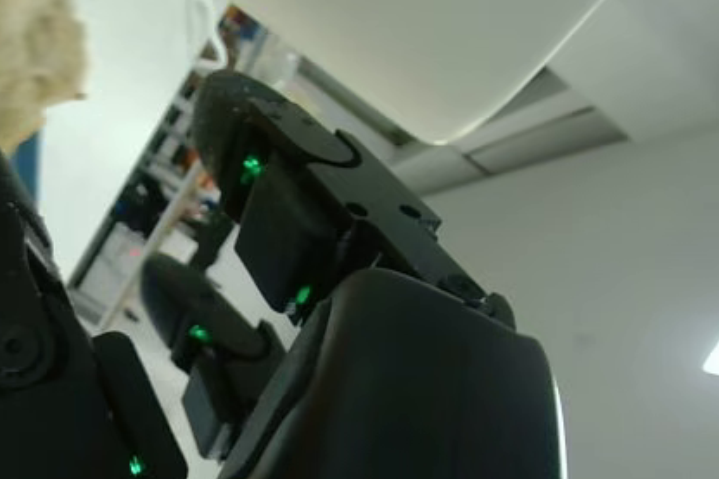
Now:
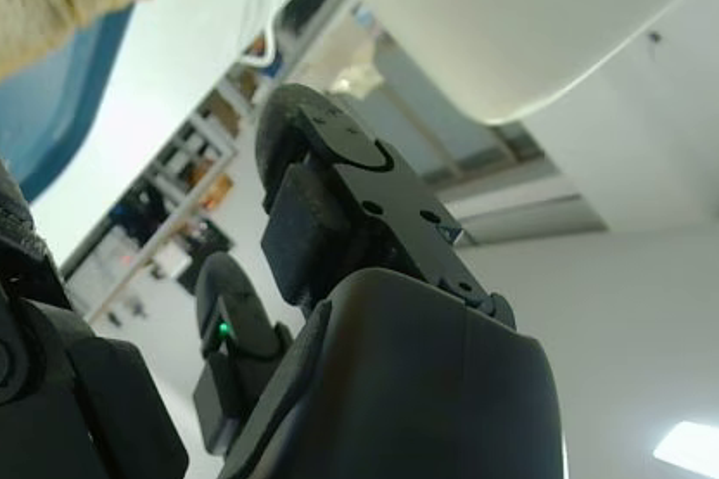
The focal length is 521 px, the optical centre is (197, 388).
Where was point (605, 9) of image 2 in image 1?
[533, 14]
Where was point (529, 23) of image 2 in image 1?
[452, 43]
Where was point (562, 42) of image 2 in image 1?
[491, 56]
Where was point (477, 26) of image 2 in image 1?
[398, 54]
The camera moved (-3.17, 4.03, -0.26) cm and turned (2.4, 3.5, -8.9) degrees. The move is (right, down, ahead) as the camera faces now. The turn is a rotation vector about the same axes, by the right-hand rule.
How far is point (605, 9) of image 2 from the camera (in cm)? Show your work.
In image 1: (533, 14)
Lens distortion: too large to triangulate
Depth ≈ 19.0 cm
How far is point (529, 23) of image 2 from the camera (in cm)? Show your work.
In image 1: (452, 43)
Lens distortion: small
Without the rotation = (452, 43) rotated by (-2.4, -3.5, 8.9) degrees = (454, 121)
Shift in y = 121 - 23 = 98 px
Pixels from centre = 121 - 388 = -267 px
Depth = (focal length · move down - pixels from centre · move ahead) / shift = (521 · 4.03 - (-267) · (-0.26)) / 98 = (2099.63 - 69.42) / 98 = 2030.21 / 98 = 20.7 cm
